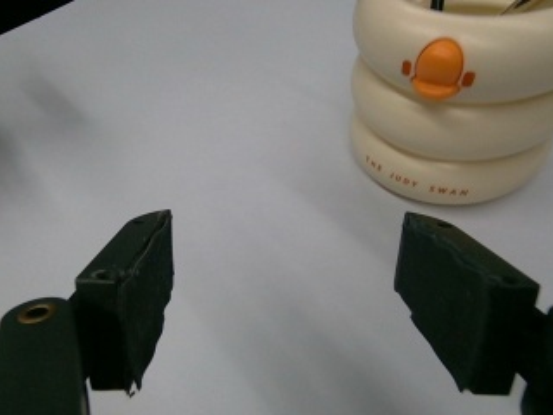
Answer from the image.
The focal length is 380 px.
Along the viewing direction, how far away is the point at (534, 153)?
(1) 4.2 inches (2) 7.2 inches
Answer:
2
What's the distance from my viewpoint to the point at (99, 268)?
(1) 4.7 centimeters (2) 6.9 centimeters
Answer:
2
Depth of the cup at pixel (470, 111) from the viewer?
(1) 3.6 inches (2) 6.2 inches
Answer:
2
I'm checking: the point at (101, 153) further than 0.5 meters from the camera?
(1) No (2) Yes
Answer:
1
